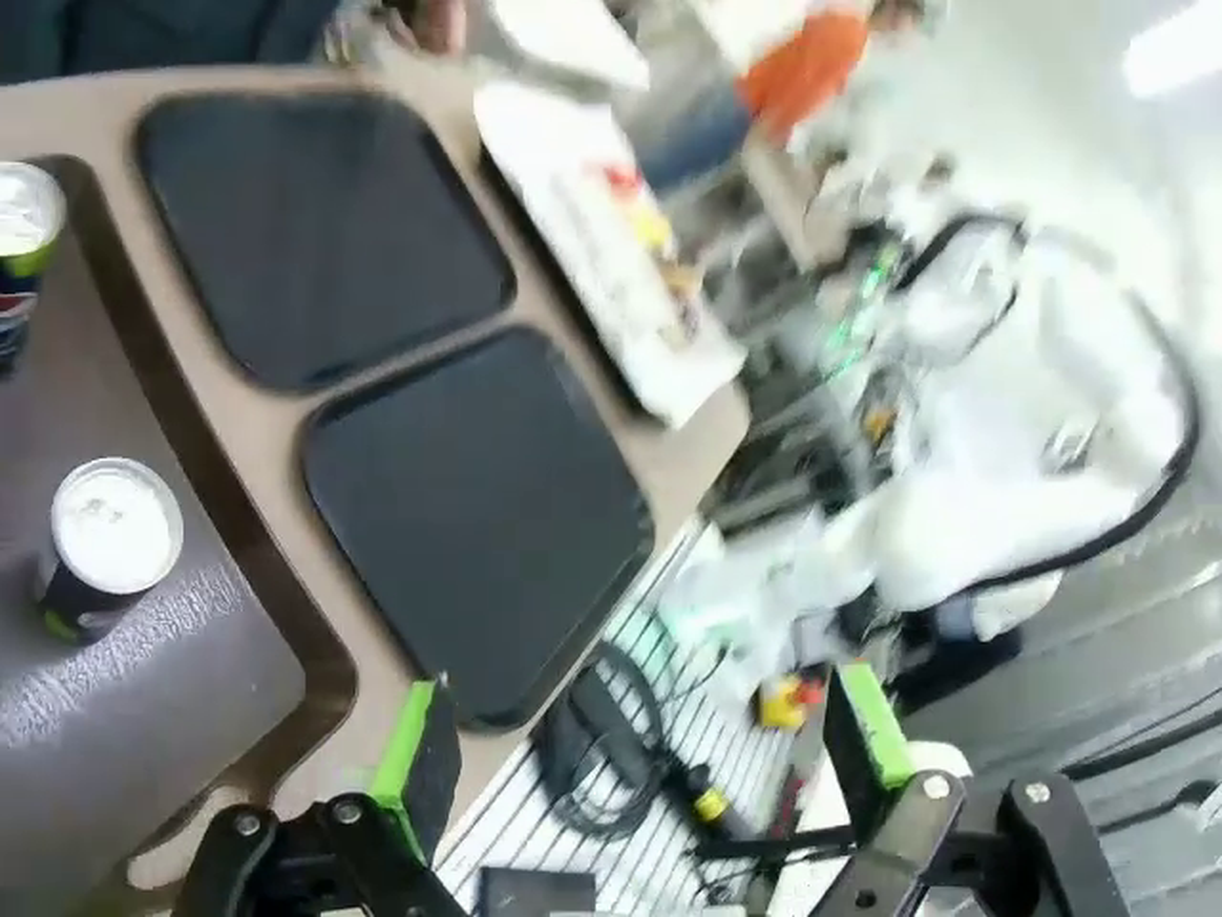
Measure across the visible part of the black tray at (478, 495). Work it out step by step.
Actual span ≈ 26.2 cm
Edge pixels: (407, 374), (574, 662)
Span in pixels = sqrt((574 - 407)^2 + (662 - 374)^2) = 333 px
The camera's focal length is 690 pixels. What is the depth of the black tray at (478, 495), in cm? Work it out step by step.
Distance from the camera = focal length * actual span / span in pixels = 690 * 26.2 / 333 = 54.3 cm
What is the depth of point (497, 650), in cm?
48.7
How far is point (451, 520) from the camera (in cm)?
49.8
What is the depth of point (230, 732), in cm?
31.0
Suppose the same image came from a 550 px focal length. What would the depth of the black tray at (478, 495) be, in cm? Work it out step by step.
Distance from the camera = focal length * actual span / span in pixels = 550 * 26.2 / 333 = 43.3 cm
